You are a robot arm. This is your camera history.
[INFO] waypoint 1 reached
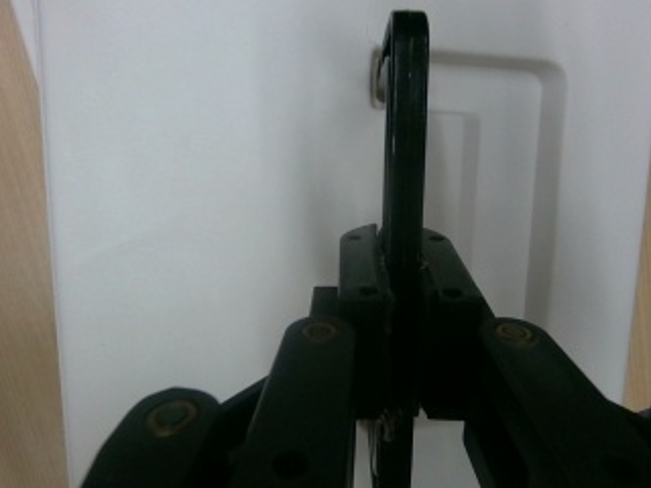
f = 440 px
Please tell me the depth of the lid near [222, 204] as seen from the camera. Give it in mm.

183

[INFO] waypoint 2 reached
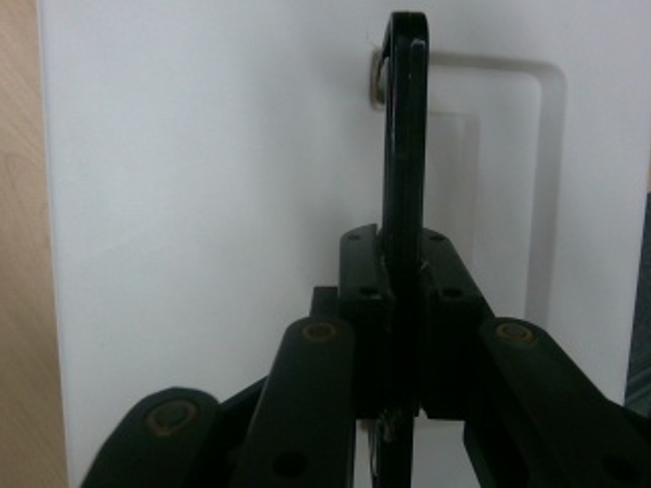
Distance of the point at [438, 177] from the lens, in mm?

195

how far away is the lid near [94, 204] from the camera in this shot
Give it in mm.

185

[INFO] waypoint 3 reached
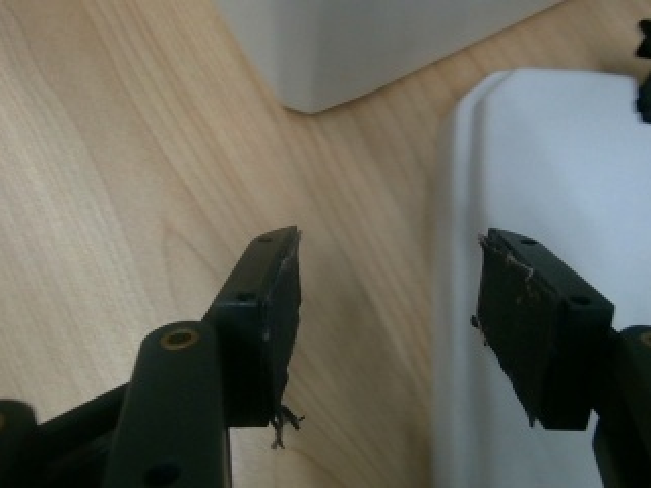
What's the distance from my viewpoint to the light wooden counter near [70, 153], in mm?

147

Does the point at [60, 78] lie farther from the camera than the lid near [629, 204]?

yes

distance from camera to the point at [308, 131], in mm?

155

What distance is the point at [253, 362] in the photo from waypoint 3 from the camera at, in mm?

74

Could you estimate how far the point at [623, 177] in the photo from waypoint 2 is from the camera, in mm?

195

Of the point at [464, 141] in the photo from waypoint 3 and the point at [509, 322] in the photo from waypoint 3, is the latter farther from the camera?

no

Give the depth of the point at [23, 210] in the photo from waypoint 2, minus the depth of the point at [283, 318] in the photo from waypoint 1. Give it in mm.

45

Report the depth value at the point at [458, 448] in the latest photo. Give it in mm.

120

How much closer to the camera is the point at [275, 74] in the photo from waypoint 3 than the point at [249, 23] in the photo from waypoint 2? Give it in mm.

47

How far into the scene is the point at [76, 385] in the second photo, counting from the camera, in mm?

195

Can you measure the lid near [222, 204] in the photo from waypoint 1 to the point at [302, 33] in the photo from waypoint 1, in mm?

74

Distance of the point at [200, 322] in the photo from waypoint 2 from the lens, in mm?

195

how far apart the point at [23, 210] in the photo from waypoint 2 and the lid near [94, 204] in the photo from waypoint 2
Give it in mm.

82

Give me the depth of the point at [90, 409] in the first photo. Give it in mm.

196

